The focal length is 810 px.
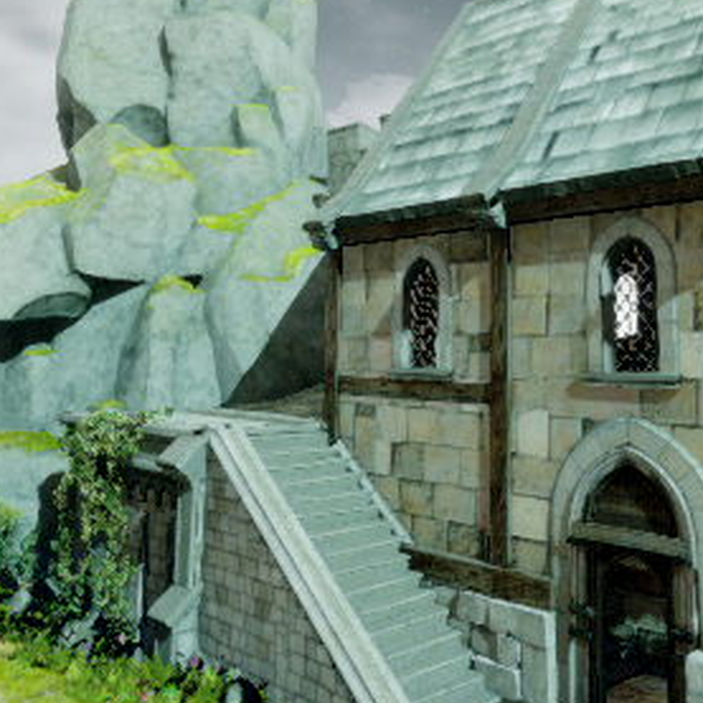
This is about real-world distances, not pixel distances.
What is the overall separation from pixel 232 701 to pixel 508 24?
1352cm

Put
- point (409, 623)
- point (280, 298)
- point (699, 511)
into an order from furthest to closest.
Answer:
point (280, 298) > point (409, 623) > point (699, 511)

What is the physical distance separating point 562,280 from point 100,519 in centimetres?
1037

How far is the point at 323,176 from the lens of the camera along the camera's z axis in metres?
24.9

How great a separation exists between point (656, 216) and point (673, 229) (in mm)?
320

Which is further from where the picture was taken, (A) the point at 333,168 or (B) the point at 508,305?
(A) the point at 333,168

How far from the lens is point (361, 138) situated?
2243 centimetres

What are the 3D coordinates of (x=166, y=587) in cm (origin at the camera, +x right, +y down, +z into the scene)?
(-323, 407, 1508)

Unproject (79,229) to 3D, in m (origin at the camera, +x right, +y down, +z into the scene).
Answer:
(-6.55, -3.07, 19.88)

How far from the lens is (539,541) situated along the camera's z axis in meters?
12.2

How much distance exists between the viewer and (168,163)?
71.0 feet

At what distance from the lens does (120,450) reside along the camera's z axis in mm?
15576

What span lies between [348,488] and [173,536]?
10.7 ft

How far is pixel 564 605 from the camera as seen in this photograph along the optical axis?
11.8 m

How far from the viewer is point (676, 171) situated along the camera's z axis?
1026 cm

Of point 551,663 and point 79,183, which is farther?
point 79,183

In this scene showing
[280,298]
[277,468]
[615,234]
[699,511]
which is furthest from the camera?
[280,298]

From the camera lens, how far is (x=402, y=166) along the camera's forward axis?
15.3m

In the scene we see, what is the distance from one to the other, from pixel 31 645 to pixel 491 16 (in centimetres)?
1512

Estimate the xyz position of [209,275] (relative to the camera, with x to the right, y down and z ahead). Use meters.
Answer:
(-3.57, -2.05, 20.76)

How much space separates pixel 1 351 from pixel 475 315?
13.3 meters

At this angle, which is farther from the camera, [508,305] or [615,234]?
[508,305]

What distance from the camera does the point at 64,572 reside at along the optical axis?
17637 millimetres
